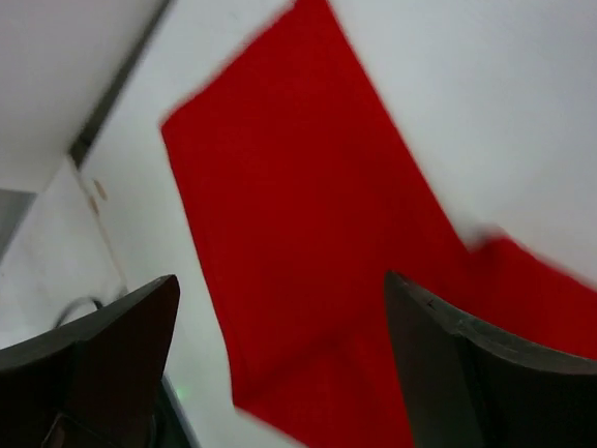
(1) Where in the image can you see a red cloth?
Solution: x=293, y=185
